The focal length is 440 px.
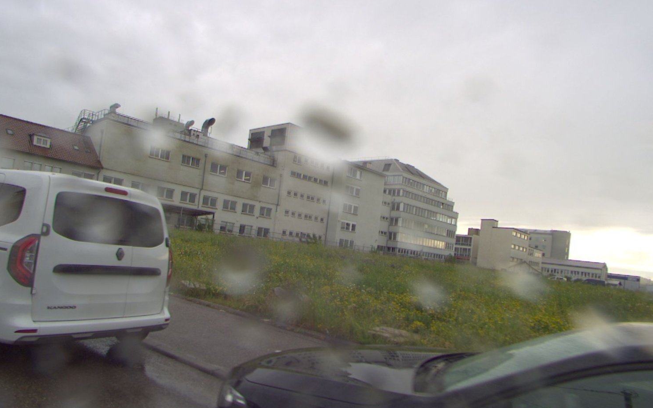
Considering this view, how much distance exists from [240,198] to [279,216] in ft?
27.4

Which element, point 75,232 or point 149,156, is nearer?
point 75,232

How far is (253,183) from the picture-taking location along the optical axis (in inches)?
2690

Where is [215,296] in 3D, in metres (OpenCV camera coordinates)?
(-2.27, 1.82, 8.69)

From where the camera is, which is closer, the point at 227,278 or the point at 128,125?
the point at 227,278

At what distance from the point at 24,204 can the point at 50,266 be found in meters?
0.60

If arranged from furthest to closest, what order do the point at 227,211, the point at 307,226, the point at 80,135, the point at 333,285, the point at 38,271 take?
the point at 307,226, the point at 227,211, the point at 80,135, the point at 333,285, the point at 38,271

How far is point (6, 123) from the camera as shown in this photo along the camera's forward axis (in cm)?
4811

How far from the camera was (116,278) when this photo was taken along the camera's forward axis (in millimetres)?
4185

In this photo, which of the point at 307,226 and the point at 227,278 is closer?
the point at 227,278

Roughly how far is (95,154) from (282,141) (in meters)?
30.4

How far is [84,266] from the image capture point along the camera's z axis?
155 inches

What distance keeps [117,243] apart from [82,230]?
328 millimetres

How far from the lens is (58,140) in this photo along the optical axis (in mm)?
50925

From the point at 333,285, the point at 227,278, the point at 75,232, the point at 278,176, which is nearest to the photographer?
the point at 75,232

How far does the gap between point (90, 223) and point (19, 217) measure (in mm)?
572

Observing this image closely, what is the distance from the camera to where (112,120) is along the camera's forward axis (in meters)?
54.3

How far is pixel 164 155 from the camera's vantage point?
57.6 meters

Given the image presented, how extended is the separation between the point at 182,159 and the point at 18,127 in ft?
62.1

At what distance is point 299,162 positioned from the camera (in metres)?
76.5

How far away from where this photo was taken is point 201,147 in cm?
6154

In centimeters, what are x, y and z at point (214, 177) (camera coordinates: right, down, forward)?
(-1642, -369, 6316)

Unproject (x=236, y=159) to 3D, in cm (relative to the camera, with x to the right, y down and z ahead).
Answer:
(-1372, -641, 6594)
